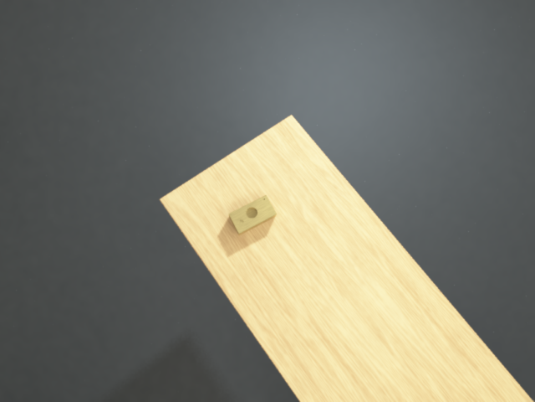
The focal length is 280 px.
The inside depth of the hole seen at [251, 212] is 0.8 inches.
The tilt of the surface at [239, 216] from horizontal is 1 degree.
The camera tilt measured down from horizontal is 73 degrees.
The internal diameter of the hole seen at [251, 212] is 1.4 inches.
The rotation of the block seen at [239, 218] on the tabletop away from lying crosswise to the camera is 29 degrees.
